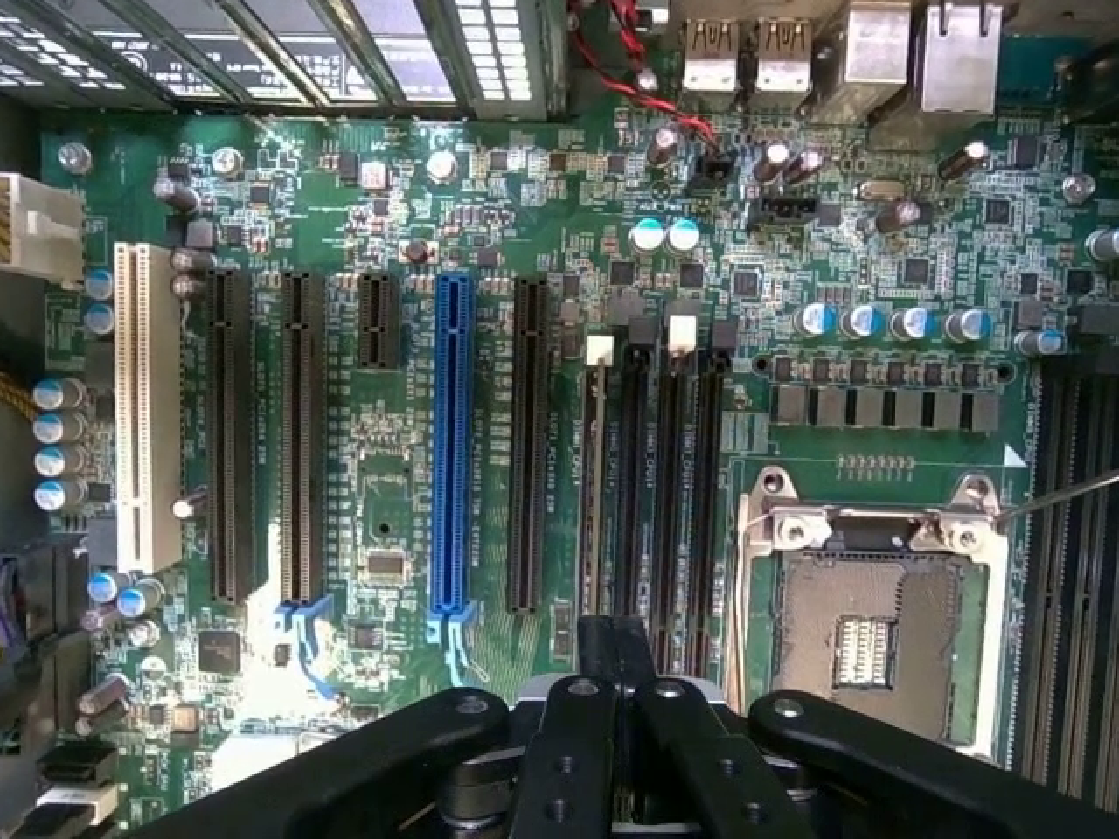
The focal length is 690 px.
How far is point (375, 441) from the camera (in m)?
0.190
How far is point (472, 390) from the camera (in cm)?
18.6
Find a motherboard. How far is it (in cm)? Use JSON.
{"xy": [410, 397], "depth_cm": 18.9}
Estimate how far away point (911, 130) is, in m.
0.168
